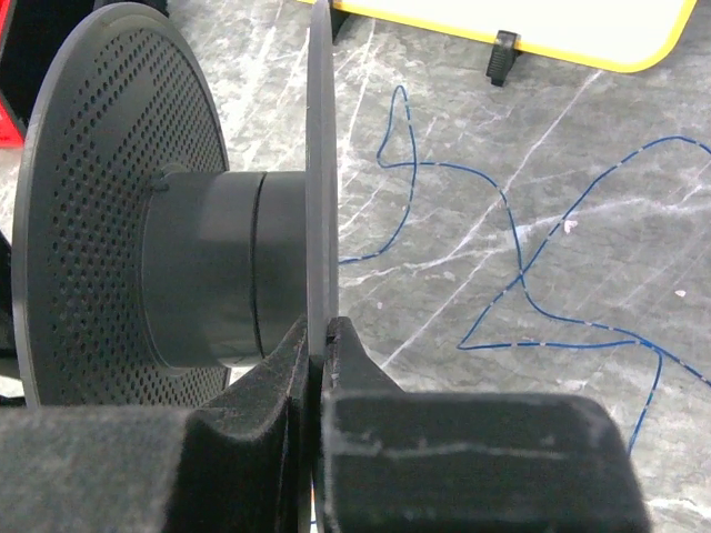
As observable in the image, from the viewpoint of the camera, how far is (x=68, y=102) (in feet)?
0.39

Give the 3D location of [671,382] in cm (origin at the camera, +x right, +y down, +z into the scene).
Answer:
(19.0, 7.0, 29.2)

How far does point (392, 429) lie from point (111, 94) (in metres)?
0.14

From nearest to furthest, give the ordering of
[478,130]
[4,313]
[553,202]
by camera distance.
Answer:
[4,313] → [553,202] → [478,130]

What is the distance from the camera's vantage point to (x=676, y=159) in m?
0.32

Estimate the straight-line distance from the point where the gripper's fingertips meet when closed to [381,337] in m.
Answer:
0.21

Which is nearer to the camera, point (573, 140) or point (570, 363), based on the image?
point (570, 363)

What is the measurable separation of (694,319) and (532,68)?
0.20 m

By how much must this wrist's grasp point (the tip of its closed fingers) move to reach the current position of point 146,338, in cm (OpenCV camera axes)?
(-6.3, 0.6, 1.4)

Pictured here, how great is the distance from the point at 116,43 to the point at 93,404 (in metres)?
0.11

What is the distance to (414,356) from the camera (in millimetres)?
342

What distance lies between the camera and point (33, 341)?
106 mm

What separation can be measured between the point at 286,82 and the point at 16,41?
26.5 centimetres

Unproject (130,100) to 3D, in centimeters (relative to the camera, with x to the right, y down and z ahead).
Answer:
(-7.2, -5.3, 15.1)

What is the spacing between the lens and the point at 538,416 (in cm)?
3.3

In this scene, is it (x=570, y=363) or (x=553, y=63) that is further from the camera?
(x=553, y=63)

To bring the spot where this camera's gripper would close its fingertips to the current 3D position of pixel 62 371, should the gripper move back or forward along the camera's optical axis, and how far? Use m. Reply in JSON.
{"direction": "back", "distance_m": 0.033}

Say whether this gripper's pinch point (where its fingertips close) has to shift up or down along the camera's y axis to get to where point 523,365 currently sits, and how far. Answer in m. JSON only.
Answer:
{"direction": "down", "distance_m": 0.047}

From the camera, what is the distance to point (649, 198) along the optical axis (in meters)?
0.32

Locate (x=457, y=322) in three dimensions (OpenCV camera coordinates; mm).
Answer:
(71, 39, 338)

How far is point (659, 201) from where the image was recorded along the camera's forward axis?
1.029 ft

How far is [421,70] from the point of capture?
38.4 centimetres

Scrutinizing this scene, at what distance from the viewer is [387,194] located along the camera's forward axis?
37.3cm

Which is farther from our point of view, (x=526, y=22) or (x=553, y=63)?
(x=553, y=63)

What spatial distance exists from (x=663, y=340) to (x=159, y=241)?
29.5cm

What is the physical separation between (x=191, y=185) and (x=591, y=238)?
263mm

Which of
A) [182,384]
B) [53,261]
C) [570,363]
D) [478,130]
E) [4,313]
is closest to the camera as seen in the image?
[53,261]
